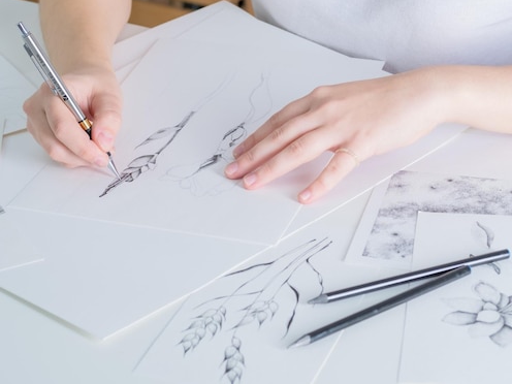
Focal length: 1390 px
Q: What's the depth to the black pencil on table at (410, 276)?
A: ~99.5 cm
Q: What's the camera's distance to the mechanical pencil in hand at (57, 85)?
A: ~113.5 cm
Q: What's the distance to the sheet of drawing paper at (197, 141) from the camera position?
A: ~115.8 cm
Q: depth of the point at (173, 161)
A: ~113.1 cm
Q: depth of the point at (120, 240)
A: ~104.4 cm
Q: Distance of the point at (480, 283) from the lens?
A: ~99.7 cm
Q: Tell me the distance from the viewpoint to the point at (54, 257).
A: ~103.4 cm
Q: How far from the sheet of drawing paper at (197, 141) is the mechanical pencil in hand at (57, 85)?
A: ~12.4 cm
